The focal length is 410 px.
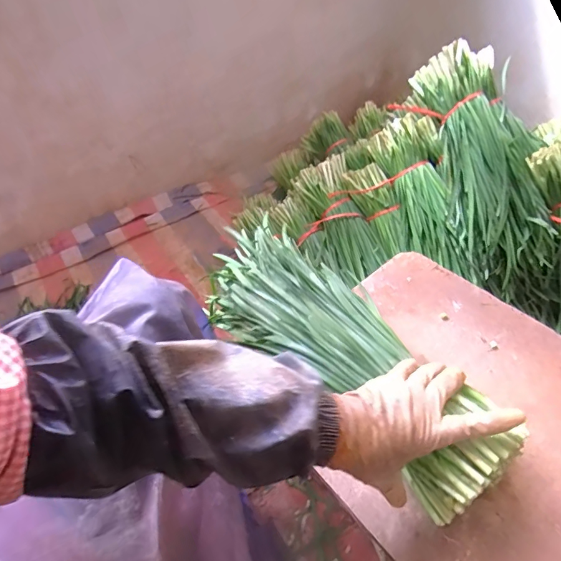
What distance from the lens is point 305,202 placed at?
3.415ft

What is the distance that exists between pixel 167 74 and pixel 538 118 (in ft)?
3.909

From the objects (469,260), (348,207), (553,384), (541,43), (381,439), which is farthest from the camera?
(541,43)

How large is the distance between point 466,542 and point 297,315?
0.297 m

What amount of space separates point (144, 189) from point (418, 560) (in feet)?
4.378

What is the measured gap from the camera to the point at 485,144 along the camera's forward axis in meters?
0.835

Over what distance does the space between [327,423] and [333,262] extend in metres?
0.689

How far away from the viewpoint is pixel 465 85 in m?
0.855

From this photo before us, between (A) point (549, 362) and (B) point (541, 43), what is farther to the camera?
(B) point (541, 43)

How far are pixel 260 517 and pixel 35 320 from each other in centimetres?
58.2

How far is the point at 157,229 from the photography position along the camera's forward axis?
1324 mm

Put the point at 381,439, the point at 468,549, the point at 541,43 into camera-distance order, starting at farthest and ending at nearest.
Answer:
1. the point at 541,43
2. the point at 468,549
3. the point at 381,439

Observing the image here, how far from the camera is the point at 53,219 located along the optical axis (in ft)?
4.350

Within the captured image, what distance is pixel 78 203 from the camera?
1338 mm

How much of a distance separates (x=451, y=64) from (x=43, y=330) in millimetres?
905

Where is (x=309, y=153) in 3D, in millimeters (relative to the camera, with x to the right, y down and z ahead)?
(92, -400, 1298)

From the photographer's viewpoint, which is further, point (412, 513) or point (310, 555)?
point (310, 555)

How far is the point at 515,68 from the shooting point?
4.326 ft

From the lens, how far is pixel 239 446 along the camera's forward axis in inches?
11.88

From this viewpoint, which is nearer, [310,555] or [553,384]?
[553,384]

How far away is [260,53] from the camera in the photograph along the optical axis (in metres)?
1.462

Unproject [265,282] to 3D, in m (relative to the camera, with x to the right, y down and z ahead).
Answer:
(-0.021, 0.002, 0.591)

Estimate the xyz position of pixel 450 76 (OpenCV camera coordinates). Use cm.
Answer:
(35.2, -42.1, 84.8)
